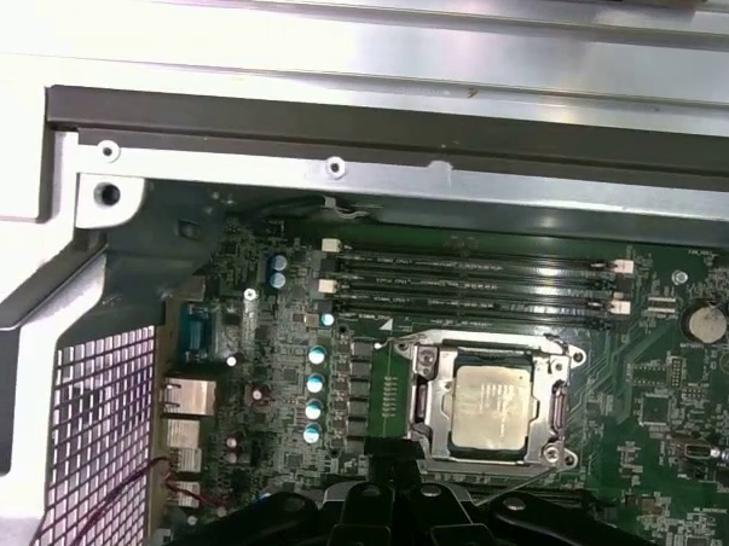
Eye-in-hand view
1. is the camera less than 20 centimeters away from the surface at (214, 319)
No
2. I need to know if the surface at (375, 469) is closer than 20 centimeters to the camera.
Yes
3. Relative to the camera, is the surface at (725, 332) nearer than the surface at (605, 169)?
No
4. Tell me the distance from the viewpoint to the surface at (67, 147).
10.6 centimeters
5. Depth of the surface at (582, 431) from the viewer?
26.0 centimeters
